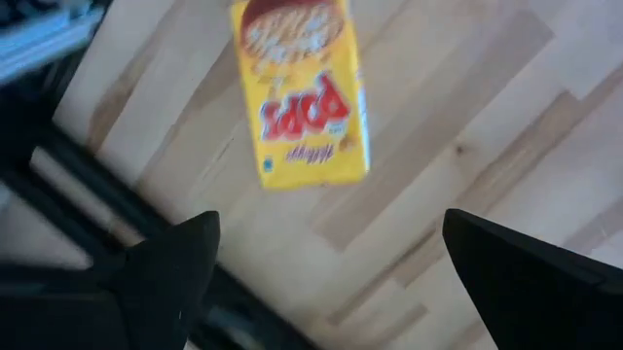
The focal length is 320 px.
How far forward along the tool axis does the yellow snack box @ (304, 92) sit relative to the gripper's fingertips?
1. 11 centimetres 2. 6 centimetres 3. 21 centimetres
1
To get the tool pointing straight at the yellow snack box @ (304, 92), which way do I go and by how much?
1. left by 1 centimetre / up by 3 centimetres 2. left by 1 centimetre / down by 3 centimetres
1
